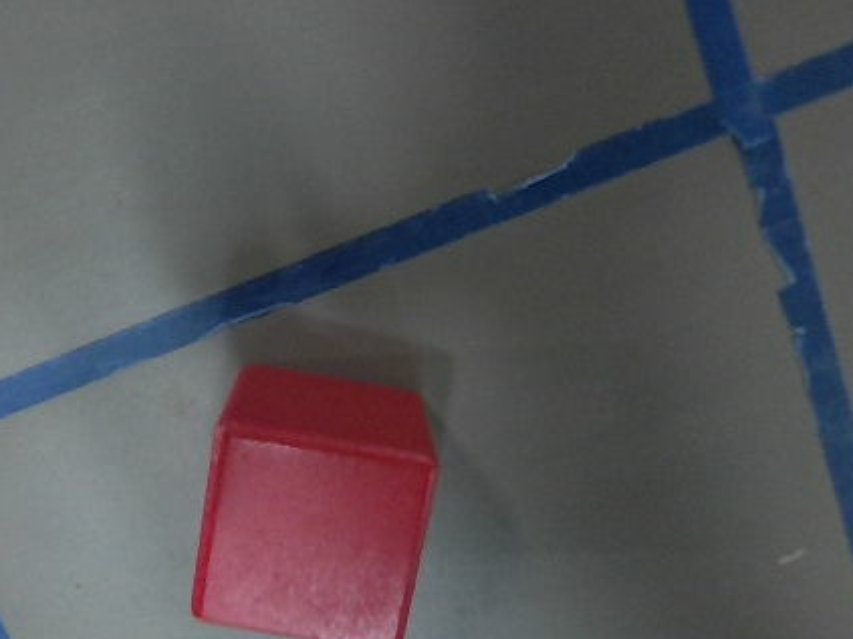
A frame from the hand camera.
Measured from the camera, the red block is 20.5 centimeters away.
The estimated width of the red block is 4.9 centimeters.
